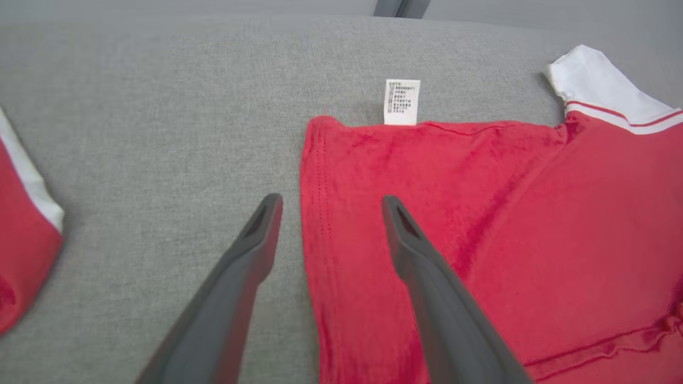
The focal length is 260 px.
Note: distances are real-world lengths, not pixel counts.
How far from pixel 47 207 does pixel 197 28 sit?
0.191 m

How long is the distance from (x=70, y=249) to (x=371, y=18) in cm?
31.5

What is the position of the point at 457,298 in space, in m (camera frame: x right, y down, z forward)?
(0.029, 0.029, 0.065)

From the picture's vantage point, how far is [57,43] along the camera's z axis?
8.43 inches

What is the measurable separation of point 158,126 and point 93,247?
0.088 m

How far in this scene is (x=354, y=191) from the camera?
0.180m

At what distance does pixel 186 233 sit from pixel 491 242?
199 millimetres

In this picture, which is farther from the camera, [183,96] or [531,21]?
[531,21]

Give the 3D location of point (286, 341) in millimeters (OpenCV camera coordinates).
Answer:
(-30, 87, 144)

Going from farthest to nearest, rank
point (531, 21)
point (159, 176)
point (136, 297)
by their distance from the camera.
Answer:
point (531, 21), point (159, 176), point (136, 297)

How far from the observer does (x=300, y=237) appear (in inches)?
6.49

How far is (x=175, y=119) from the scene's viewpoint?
0.189m

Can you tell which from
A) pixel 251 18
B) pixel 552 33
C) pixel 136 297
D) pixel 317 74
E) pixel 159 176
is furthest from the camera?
pixel 552 33

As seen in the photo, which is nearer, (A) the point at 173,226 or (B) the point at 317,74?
(A) the point at 173,226

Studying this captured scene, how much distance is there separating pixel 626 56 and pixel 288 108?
429mm

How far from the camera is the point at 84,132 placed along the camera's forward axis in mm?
176

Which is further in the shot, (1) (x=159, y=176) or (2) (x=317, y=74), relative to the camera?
(2) (x=317, y=74)

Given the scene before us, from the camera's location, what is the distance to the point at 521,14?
580mm

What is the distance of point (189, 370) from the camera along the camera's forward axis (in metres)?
0.047

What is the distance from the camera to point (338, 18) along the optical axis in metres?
0.266

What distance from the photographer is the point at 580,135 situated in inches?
9.05

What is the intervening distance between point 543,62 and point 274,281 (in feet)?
1.132

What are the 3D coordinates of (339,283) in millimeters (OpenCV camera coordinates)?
(0, 60, 157)
